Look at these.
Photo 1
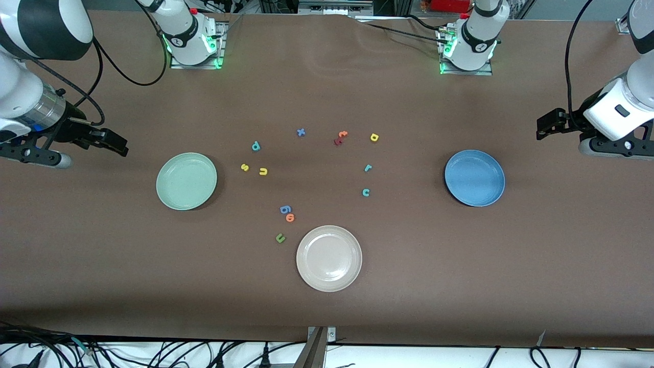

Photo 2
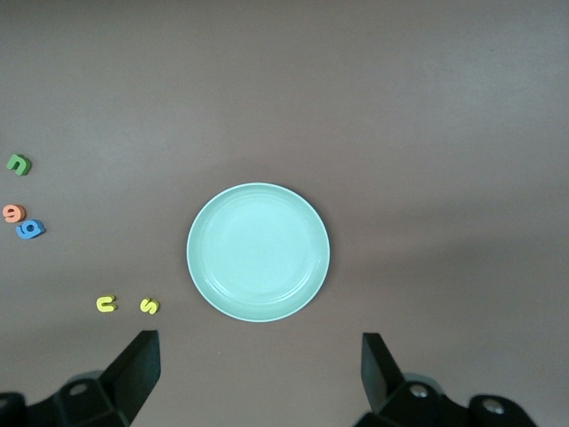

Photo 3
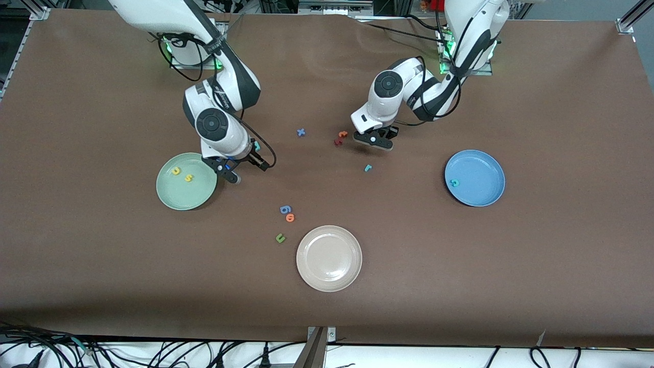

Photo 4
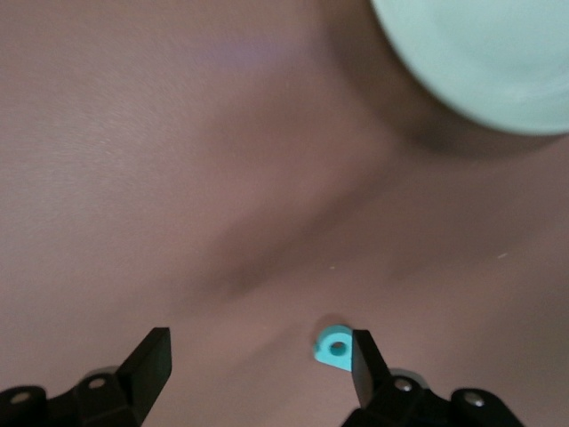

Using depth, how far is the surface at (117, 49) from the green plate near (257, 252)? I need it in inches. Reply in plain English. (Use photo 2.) Looks like 13.3 inches.
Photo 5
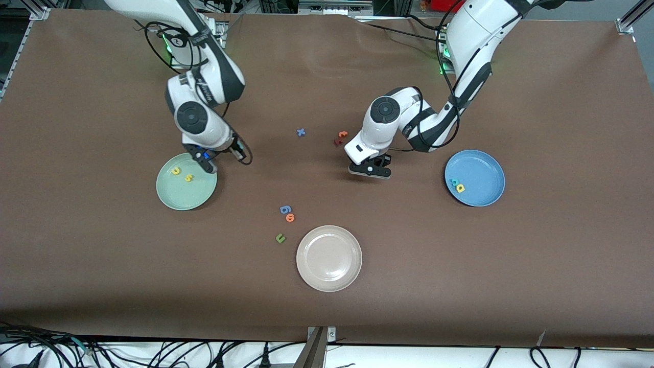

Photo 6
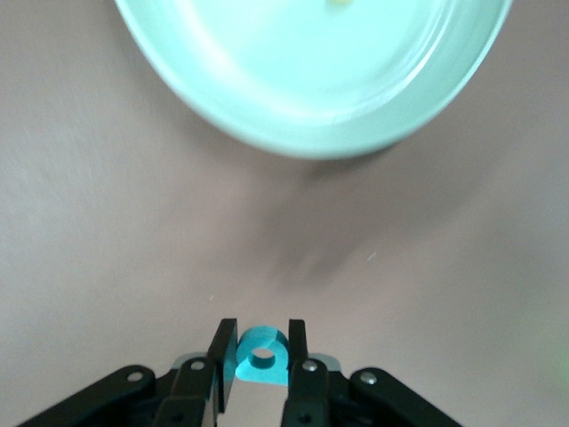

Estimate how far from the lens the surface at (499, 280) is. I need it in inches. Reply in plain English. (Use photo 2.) 19.9 inches from the camera.
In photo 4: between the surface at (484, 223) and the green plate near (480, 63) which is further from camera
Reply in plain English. Farther: the surface at (484, 223)
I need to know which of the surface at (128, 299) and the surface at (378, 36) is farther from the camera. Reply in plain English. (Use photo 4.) The surface at (128, 299) is farther.
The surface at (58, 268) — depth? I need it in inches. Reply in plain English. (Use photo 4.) 7.4 inches or so.
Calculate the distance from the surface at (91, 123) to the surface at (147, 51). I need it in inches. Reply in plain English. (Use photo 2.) Somewhere around 5.0 inches.
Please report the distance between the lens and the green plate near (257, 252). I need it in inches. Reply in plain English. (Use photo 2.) Roughly 19.6 inches.
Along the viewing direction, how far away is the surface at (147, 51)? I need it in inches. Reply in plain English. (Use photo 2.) The depth is 18.2 inches.
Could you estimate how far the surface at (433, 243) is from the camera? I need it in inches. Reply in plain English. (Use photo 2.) Looks like 19.6 inches.
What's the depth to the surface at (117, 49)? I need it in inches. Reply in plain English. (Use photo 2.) It's roughly 18.2 inches from the lens.
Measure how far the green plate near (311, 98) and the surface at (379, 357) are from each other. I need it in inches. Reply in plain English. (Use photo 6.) About 7.7 inches, straight-line.
